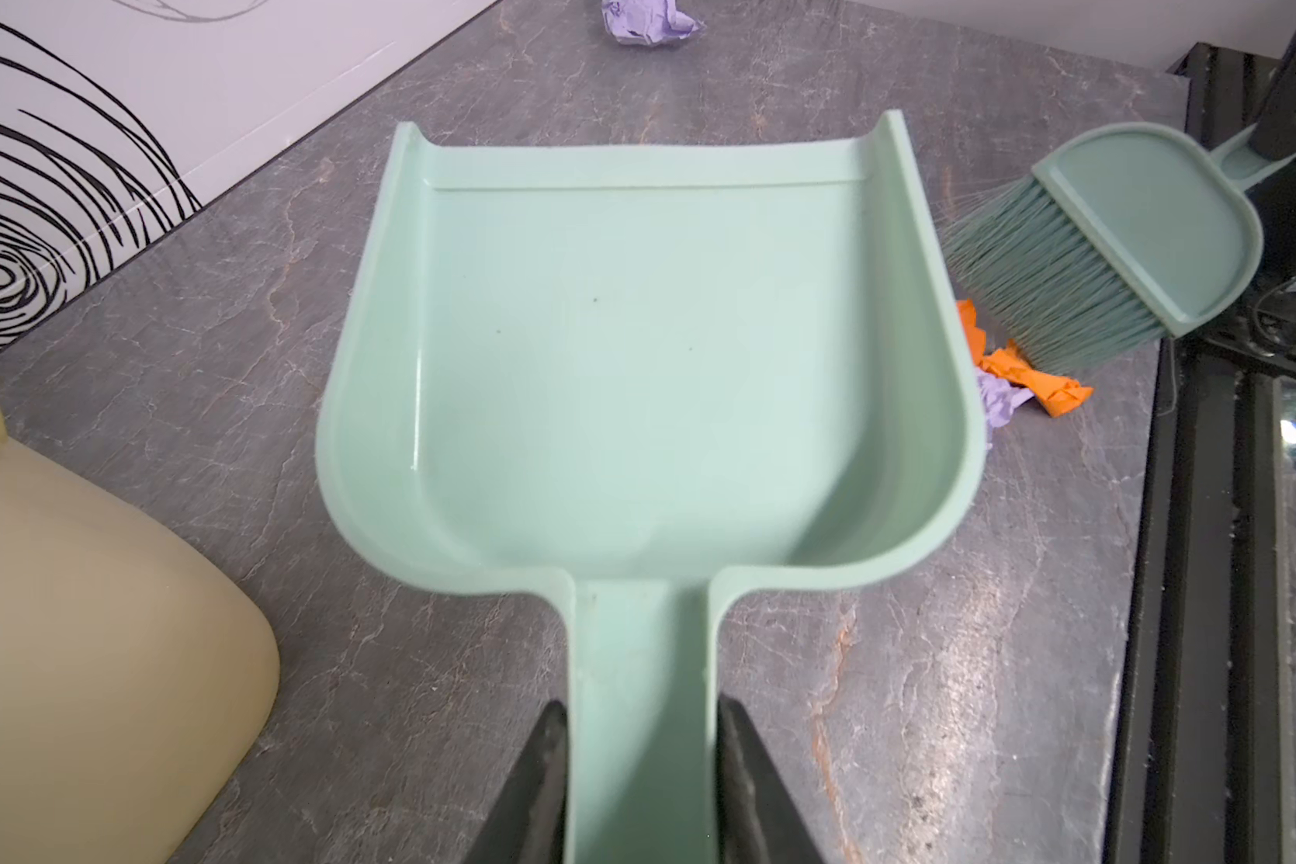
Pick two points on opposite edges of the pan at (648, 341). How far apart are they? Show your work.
Physical size ~ 12.3 cm
Edges: (328, 510), (975, 493)
Apparent size = sqrt((975 - 328)**2 + (510 - 493)**2) = 647 px
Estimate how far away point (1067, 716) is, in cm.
24.6
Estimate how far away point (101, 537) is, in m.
0.184
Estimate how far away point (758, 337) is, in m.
0.140
